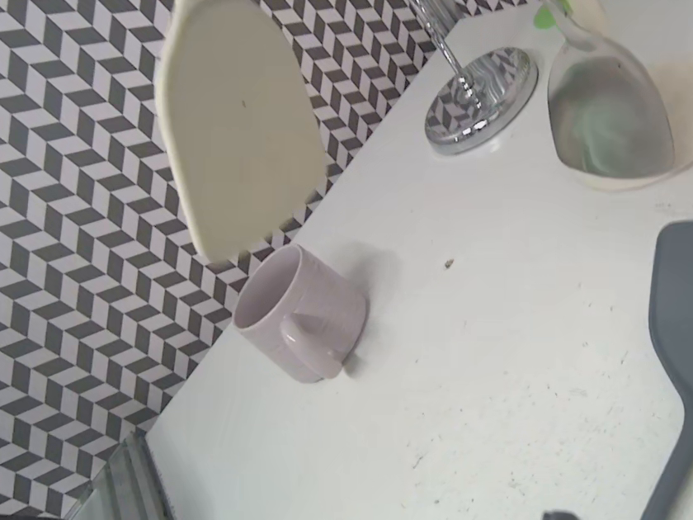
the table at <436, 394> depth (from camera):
40.9 cm
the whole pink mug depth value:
48.8 cm
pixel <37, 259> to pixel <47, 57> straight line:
21.3 cm
